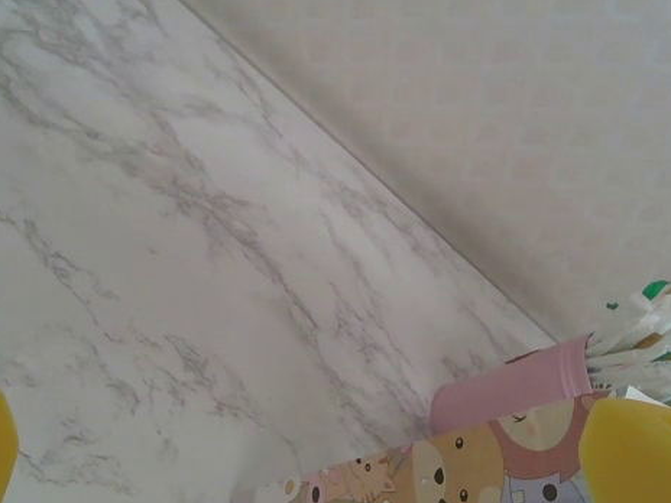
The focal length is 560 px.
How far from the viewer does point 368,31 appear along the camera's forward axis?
1.902 feet

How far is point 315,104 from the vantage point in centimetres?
64.3

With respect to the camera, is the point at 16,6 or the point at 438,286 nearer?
the point at 16,6

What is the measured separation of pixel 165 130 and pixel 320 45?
0.703 feet

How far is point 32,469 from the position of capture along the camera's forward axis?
0.299m

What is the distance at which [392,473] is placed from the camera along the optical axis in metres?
0.272

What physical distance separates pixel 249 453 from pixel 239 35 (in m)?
0.434

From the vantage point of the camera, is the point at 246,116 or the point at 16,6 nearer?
the point at 16,6

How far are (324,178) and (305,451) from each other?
0.287 metres

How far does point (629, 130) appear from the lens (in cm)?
58.7

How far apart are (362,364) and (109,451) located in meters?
0.244

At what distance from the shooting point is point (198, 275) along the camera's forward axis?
0.434 m

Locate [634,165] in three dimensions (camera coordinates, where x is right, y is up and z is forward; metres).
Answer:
(0.312, 0.090, 0.612)

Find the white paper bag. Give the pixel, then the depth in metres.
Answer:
[657, 351], 0.418 metres

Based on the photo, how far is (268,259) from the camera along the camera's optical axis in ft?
1.614

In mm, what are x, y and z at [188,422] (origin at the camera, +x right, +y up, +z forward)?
(-99, -116, 375)

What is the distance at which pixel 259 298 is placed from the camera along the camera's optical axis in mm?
466

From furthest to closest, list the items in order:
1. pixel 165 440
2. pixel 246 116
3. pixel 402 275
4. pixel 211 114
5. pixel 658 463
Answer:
1. pixel 402 275
2. pixel 246 116
3. pixel 211 114
4. pixel 165 440
5. pixel 658 463
